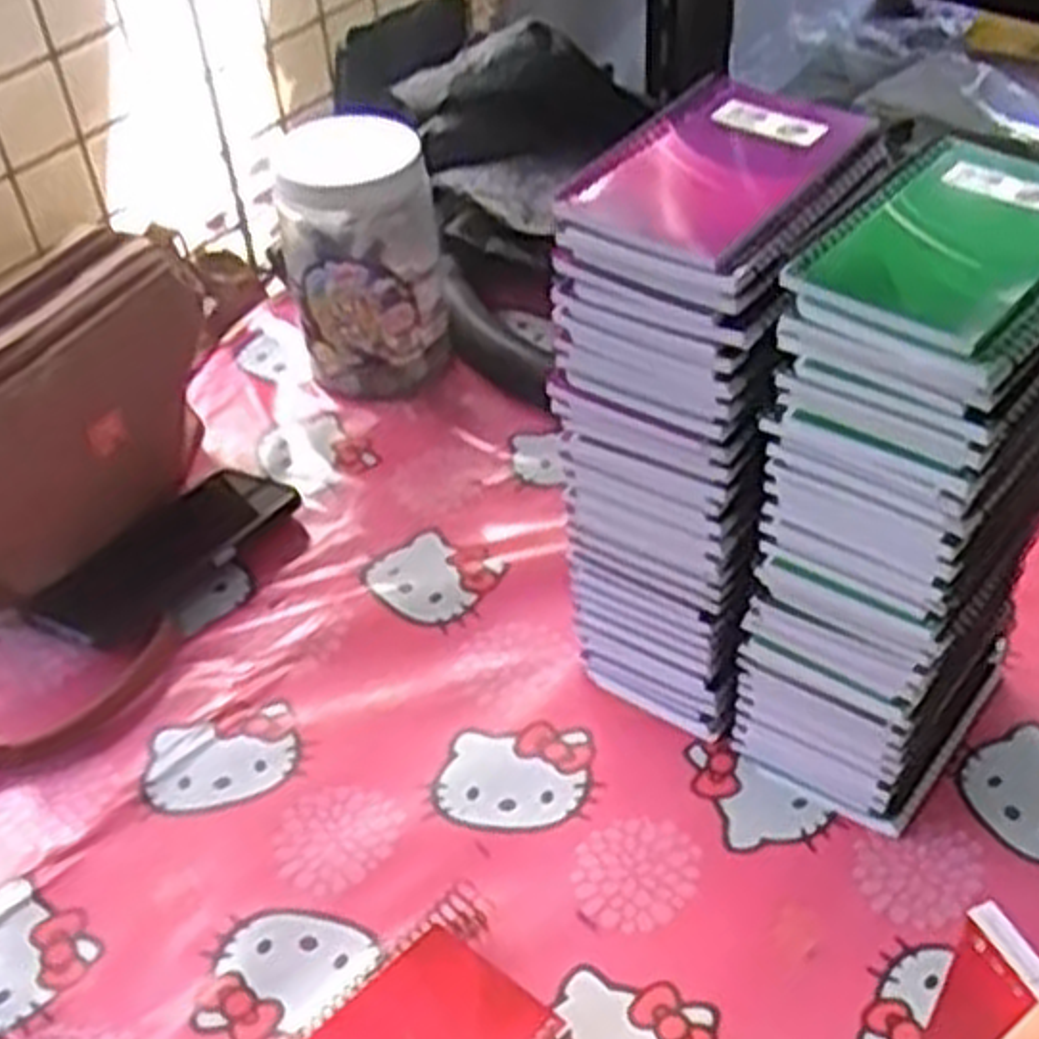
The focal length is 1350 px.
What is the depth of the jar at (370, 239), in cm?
92.7
